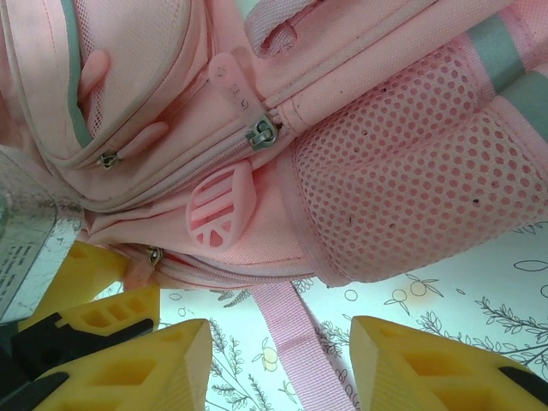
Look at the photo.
Query: If this picture were projected onto a translucent screen, which side would the grey reflective strip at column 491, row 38 be on for someone watching from behind it: right or left?
Result: left
Query: Placing a thin print of this photo face up on a lightbox and looking down, which side would the grey reflective strip appear on: left or right?
Result: right
